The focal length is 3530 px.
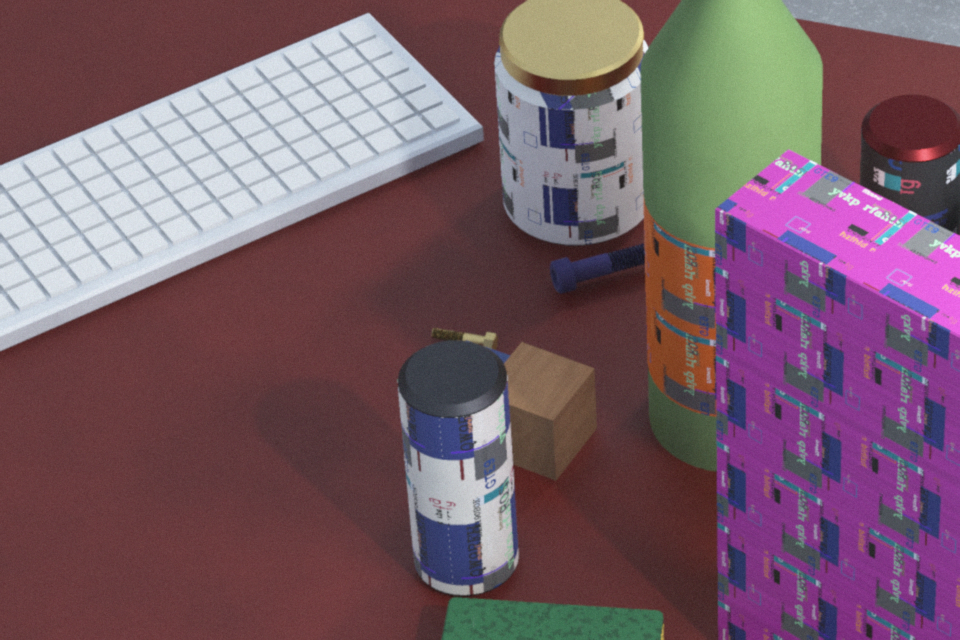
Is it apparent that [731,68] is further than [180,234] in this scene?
No

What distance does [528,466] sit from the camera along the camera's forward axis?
6.022 ft

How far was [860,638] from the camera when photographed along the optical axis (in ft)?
5.41

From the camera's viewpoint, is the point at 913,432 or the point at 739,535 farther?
the point at 739,535

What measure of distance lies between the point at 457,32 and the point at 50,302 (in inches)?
12.92

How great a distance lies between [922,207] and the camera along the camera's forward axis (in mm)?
1825

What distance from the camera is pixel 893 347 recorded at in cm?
151.0

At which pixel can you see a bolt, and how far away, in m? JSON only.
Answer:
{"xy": [484, 340], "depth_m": 1.899}

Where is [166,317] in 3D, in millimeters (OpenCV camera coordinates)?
(-172, -1, 1938)

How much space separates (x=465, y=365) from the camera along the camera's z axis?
1.70 metres

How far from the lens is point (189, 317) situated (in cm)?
193.8

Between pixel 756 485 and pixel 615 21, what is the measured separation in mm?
368

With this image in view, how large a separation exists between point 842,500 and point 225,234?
1.629 feet

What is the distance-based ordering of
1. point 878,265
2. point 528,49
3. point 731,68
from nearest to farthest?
point 878,265 < point 731,68 < point 528,49

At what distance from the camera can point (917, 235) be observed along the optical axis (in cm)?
152.2

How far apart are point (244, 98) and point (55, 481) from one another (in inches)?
12.08

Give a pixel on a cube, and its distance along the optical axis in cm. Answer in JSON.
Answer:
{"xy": [549, 409], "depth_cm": 180.7}

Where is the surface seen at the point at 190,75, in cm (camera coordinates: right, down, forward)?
(-17.2, -14.5, 209.4)

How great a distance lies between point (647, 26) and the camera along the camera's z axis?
2106 mm
